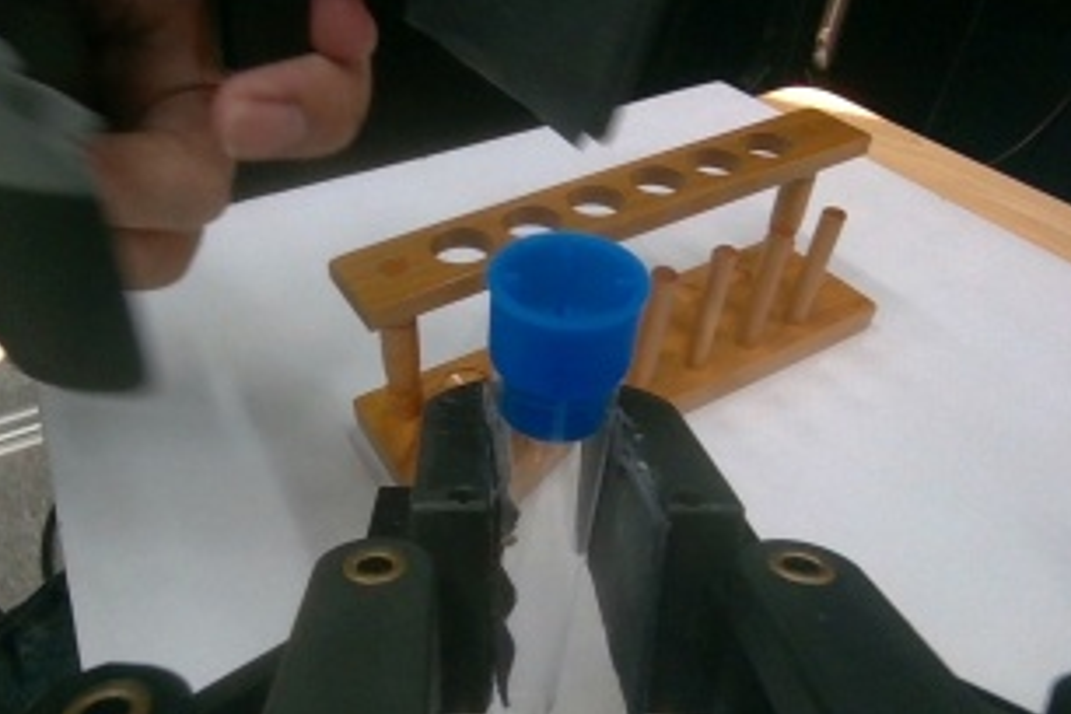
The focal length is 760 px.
<question>How long do you think the blue cap is?</question>
<answer>1.9 cm</answer>
<question>What distance is there between the blue cap at (568,281) and the wooden tube rack at (761,313)?</question>
<answer>28.2 cm</answer>
<question>What does the blue cap measure across?</question>
<answer>1.2 cm</answer>
